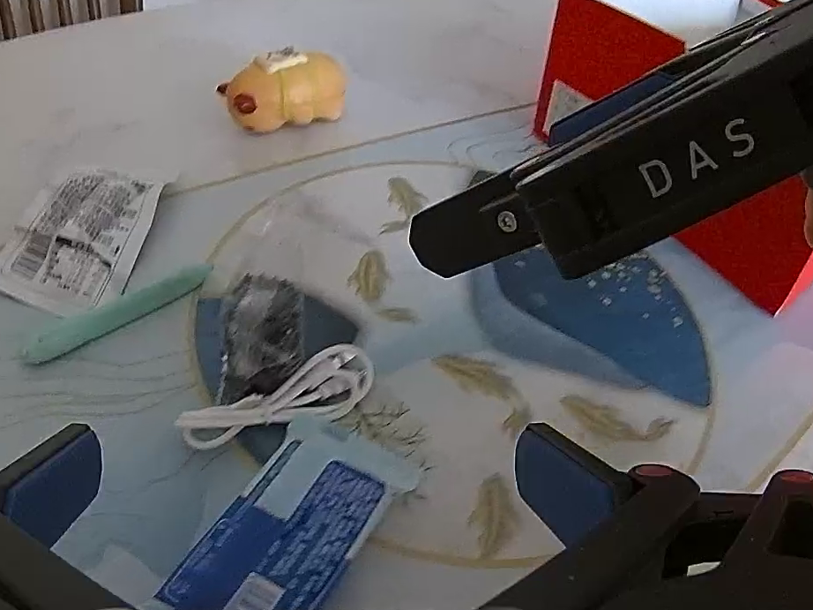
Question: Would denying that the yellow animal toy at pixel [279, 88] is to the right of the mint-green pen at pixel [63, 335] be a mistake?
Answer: yes

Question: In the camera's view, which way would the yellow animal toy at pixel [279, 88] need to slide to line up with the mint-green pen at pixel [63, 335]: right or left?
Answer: left

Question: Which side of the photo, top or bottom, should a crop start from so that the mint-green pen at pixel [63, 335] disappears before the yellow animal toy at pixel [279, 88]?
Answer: bottom

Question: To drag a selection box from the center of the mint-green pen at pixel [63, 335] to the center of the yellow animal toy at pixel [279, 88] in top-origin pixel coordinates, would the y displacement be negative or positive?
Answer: negative

